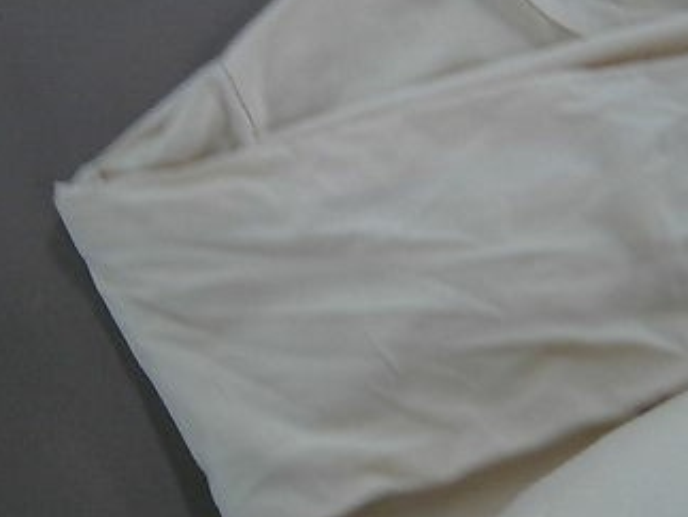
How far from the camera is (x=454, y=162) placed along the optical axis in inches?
13.97

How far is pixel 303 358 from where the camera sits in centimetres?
35.1

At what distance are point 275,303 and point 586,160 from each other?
12.2 centimetres

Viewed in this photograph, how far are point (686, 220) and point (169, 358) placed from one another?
0.618 ft

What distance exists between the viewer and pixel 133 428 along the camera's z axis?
0.351 m

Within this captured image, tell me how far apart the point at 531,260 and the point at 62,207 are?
165mm

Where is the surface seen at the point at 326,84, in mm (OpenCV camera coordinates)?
(-6, -64, 362)

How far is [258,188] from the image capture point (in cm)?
35.5

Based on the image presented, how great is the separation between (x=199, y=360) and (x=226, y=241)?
0.140ft

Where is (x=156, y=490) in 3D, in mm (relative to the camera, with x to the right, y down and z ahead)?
(-65, 80, 349)

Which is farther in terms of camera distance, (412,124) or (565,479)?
(412,124)

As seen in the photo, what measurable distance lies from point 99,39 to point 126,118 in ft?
0.103

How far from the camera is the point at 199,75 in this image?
358 millimetres

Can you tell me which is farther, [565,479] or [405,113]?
[405,113]

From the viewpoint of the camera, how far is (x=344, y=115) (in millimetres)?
358

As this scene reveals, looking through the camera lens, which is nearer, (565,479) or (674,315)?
(565,479)

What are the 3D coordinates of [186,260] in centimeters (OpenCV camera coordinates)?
(-5.5, 0.1, 35.0)

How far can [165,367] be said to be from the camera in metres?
0.347

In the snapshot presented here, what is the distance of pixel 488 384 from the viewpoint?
13.68 inches

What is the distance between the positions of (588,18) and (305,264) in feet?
0.455

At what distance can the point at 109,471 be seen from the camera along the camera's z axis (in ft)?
1.144
